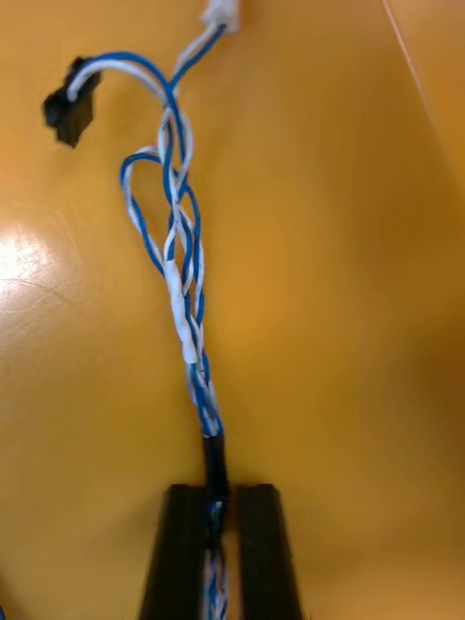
* **depth to the spot at pixel column 436, row 546:** 10.8 cm
* **the spot at pixel column 419, row 534 camera depth:** 10.7 cm
* **the spot at pixel column 118, row 388 to the spot at pixel column 53, row 446 dist:** 2.4 cm
* **range the spot at pixel column 108, row 110 to the spot at pixel column 419, row 534:** 13.3 cm
* **camera range to the spot at pixel column 207, row 29:** 7.1 cm
* **distance from camera to the spot at pixel column 37, row 227:** 8.2 cm
* **the spot at pixel column 53, row 446 camera depth:** 9.6 cm
* **viewer distance to the spot at pixel column 118, row 388:** 9.2 cm
